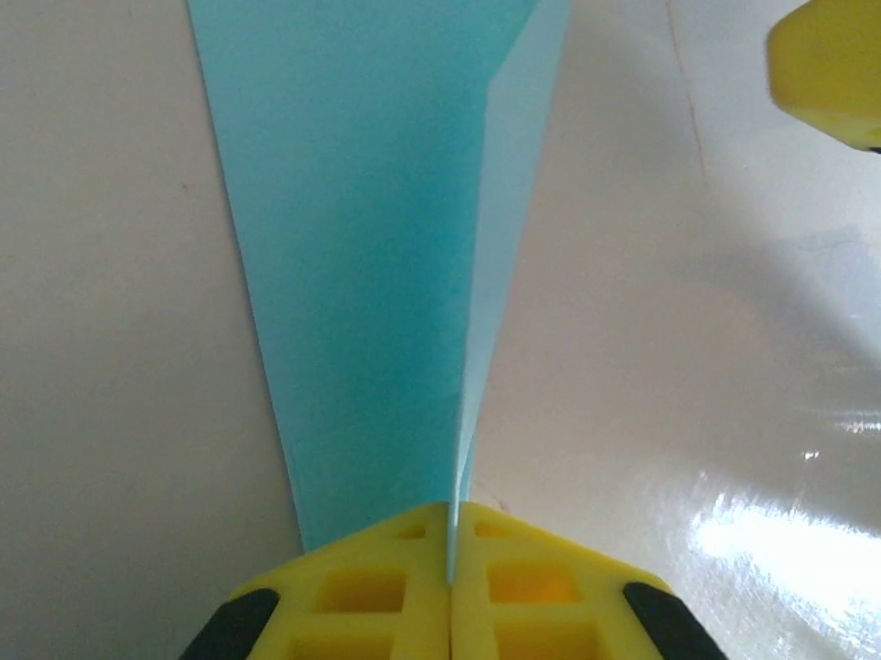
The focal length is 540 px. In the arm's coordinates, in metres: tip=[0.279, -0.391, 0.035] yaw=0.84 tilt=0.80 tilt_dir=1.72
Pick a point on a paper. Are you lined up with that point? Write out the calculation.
Paper: pixel (373, 275)
Going straight down, the gripper lands at: (406, 515)
Error right in the image ≈ -0.009 m
Error up in the image ≈ 0.047 m
Image right, in the arm's axes = (cos(yaw), sin(yaw)) = (cos(0.84), sin(0.84)) = (0.667, 0.745)
Image up, in the arm's axes = (-sin(yaw), cos(yaw)) = (-0.745, 0.667)
Move = error right × image right + error up × image up = -0.009 × (0.667, 0.745) + 0.047 × (-0.745, 0.667) = (-0.041, 0.025) m
Target = tip + move = (0.279, -0.391) + (-0.041, 0.025) = (0.238, -0.366) m
Length of the move = √((-0.041)² + 0.025²) = 0.048 m
Lined up (within 0.02 m)? 0.048 ≥ 0.02, so no
